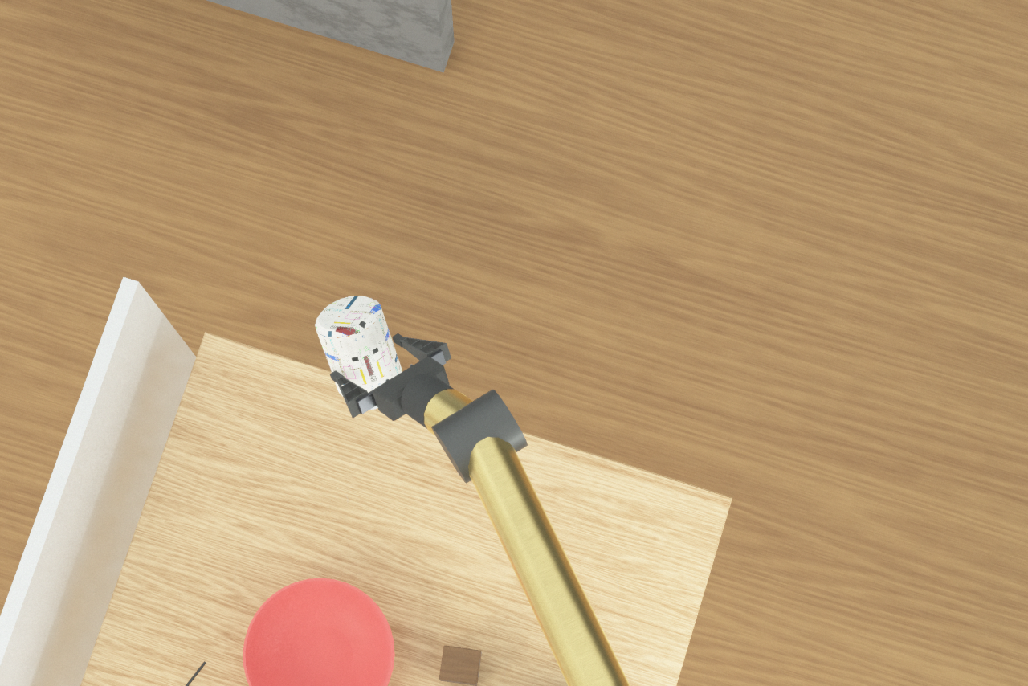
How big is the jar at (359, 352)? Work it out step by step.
Physical span ≈ 11.2 cm
Opposite edges: (342, 299), (372, 390)
Span in pixels = sqrt((372 - 342)^2 + (390 - 299)^2) = 96 px
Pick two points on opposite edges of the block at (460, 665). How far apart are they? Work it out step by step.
Physical span ≈ 4.7 cm
Opposite edges: (441, 662), (479, 668)
Span in pixels = sqrt((479 - 441)^2 + (668 - 662)^2) = 38 px
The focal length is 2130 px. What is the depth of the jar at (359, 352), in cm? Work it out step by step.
Depth = focal length * physical span / span in pixels = 2130 * 11.2 / 96 = 248.5 cm
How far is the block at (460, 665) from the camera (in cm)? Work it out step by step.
Depth = focal length * physical span / span in pixels = 2130 * 4.7 / 38 = 263.4 cm
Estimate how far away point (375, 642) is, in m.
2.668
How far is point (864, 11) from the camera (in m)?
3.831
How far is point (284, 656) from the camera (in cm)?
267.8
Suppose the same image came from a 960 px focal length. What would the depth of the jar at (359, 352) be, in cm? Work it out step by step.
Depth = focal length * physical span / span in pixels = 960 * 11.2 / 96 = 112.0 cm
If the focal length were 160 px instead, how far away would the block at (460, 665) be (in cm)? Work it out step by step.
Depth = focal length * physical span / span in pixels = 160 * 4.7 / 38 = 19.8 cm
